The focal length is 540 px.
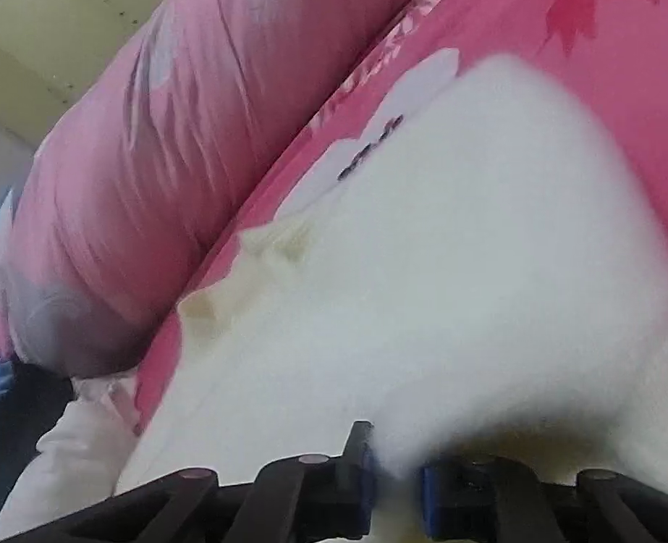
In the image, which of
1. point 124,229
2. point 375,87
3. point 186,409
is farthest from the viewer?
point 124,229

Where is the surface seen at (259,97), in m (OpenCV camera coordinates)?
(-0.069, -0.156, 0.467)

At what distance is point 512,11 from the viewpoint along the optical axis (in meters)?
0.306

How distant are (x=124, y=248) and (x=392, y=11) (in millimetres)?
341

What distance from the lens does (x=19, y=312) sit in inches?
20.63

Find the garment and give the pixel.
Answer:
(492, 224)

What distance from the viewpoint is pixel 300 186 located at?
1.367ft

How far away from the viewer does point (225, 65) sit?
45.2 cm

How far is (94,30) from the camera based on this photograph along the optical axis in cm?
180.0

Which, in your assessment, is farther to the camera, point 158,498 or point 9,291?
point 9,291

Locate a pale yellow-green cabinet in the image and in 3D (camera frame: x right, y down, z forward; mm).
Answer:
(42, 6), at (-1163, -1047, 1714)

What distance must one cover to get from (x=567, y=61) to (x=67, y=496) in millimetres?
453

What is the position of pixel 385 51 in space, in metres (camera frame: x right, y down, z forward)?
(0.041, -0.195, 0.450)

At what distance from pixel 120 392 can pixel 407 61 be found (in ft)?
1.288

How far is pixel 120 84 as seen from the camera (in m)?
0.487

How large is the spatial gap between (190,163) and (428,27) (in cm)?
24.0

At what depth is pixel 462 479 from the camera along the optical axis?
0.309 ft

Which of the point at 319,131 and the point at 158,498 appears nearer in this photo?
the point at 158,498

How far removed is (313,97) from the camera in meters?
0.487
